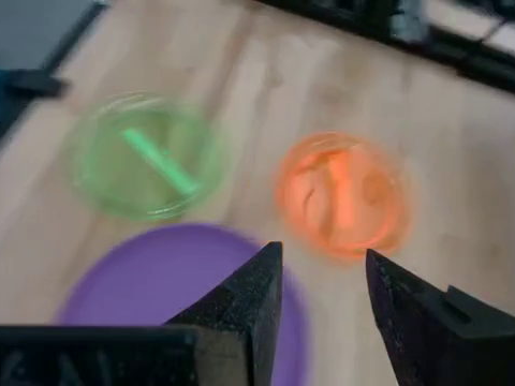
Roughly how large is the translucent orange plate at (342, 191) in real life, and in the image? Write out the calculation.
True size ≈ 15.6 cm
Edges: (286, 156), (404, 237)
Apparent size = √((404 − 286)² + (237 − 156)²) = 143 px
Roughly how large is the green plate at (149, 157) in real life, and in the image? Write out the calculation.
True size ≈ 14.6 cm
Edges: (73, 156), (224, 156)
Apparent size = 224 − 73 = 151 px
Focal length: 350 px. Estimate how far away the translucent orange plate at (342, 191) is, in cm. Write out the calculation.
Distance = focal length × true size ÷ apparent size = 350 × 15.6 ÷ 143 = 38.2 cm
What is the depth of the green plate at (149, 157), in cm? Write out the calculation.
Distance = focal length × true size ÷ apparent size = 350 × 14.6 ÷ 151 = 33.8 cm
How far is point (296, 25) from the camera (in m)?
0.506
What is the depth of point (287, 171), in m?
0.383
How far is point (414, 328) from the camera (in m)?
0.072
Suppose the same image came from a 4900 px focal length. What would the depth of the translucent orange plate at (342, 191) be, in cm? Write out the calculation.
Distance = focal length × true size ÷ apparent size = 4900 × 15.6 ÷ 143 = 534.5 cm
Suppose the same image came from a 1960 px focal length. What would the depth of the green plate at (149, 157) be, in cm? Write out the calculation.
Distance = focal length × true size ÷ apparent size = 1960 × 14.6 ÷ 151 = 189.5 cm
